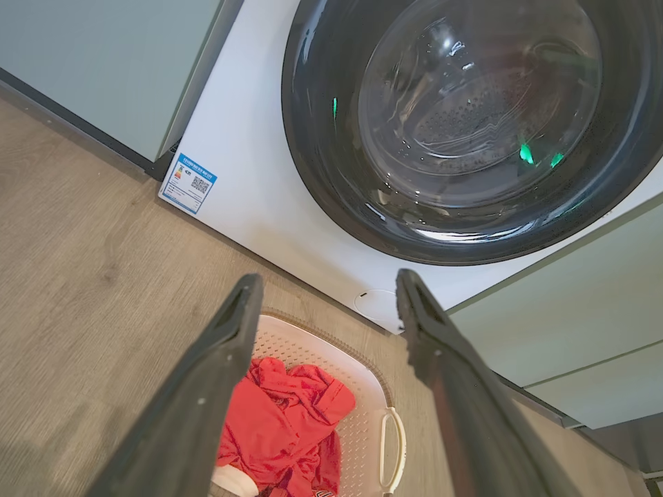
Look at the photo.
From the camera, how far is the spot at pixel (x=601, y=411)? 1023 millimeters
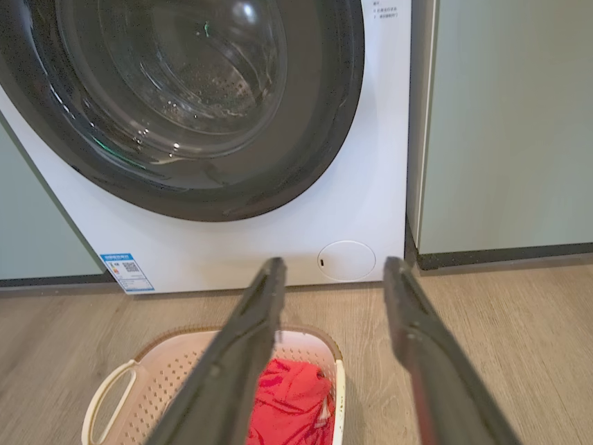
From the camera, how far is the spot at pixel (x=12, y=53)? 454 millimeters
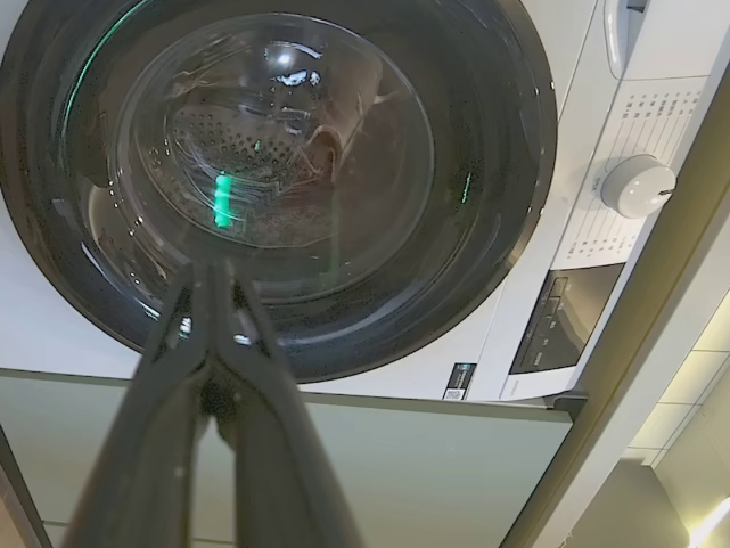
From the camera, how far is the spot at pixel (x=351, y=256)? 585 millimeters
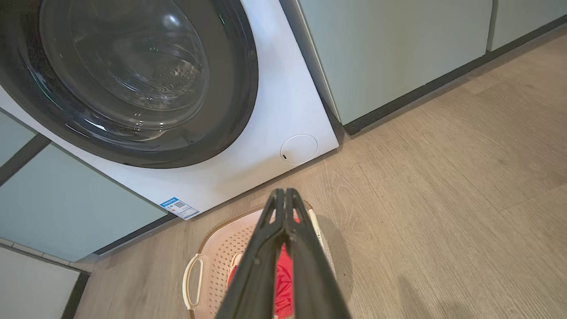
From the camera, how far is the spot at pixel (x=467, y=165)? 487 millimeters
